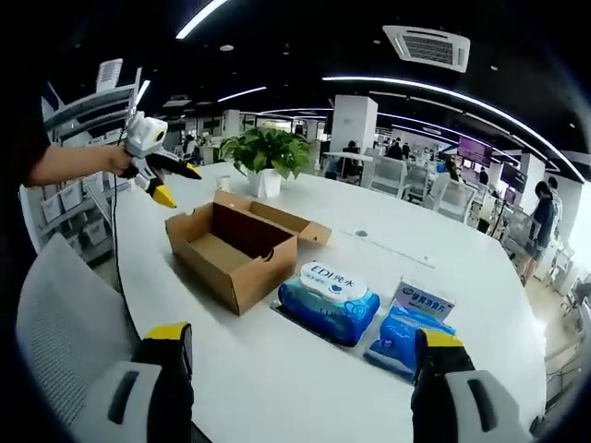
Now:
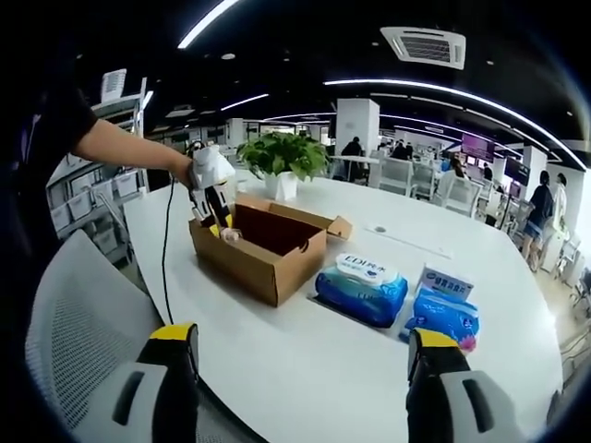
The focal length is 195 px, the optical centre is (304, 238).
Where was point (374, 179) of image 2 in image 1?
[367, 177]
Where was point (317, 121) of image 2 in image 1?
[314, 116]
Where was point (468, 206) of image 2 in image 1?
[461, 209]
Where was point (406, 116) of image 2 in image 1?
[404, 116]
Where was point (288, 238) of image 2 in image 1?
[262, 240]
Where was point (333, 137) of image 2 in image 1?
[329, 133]
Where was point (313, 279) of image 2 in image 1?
[278, 288]
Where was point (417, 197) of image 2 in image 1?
[409, 198]
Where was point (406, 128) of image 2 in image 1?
[404, 128]
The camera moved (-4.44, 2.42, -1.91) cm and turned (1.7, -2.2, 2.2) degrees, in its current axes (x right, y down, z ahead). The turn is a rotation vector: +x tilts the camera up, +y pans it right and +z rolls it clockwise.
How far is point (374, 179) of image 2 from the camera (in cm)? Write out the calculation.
Match in image 1: (367, 177)
Lens distortion: too large to triangulate
Estimated depth ≈ 275.4 cm
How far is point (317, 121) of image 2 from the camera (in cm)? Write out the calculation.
Match in image 1: (314, 116)
Lens distortion: too large to triangulate
Estimated depth ≈ 528.8 cm
